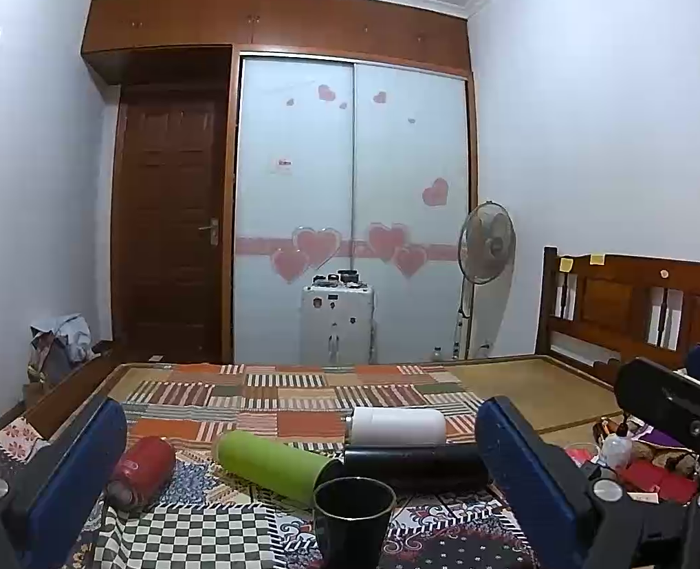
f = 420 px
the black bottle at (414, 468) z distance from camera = 48 centimeters.
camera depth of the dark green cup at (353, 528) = 31 centimeters.
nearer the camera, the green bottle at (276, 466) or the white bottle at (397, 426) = The green bottle.
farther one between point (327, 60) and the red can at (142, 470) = Point (327, 60).
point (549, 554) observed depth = 7 centimeters.
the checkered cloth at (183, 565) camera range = 32 centimeters.
